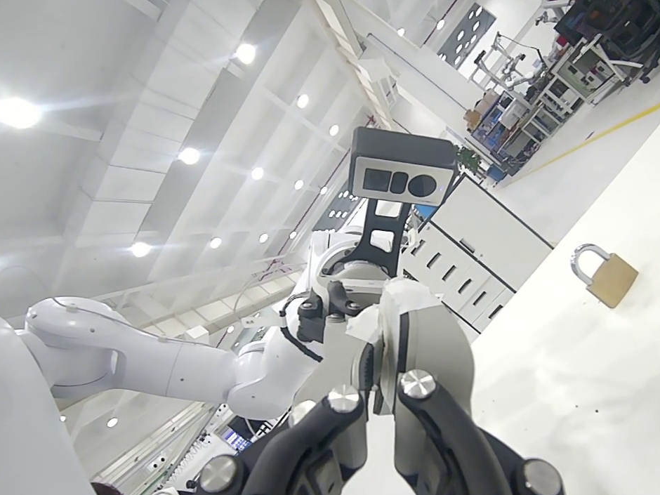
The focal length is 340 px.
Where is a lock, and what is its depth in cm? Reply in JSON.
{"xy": [605, 276], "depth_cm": 32.5}
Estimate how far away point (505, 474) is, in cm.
7.4
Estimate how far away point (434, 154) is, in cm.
20.5
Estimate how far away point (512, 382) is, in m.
0.404
